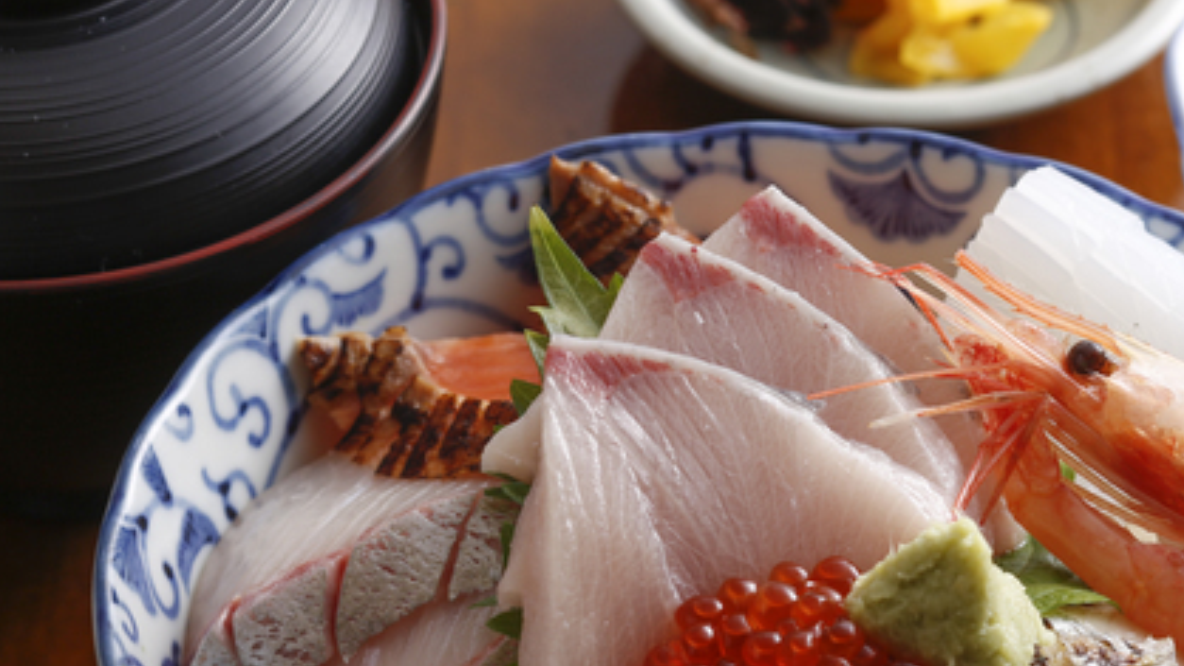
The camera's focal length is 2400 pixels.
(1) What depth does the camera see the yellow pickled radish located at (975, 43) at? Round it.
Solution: 48 centimeters
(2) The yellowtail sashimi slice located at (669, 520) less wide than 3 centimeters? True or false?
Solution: False
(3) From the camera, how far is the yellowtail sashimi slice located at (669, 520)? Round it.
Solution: 32 centimeters
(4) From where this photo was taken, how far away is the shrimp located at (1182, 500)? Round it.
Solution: 34 centimeters
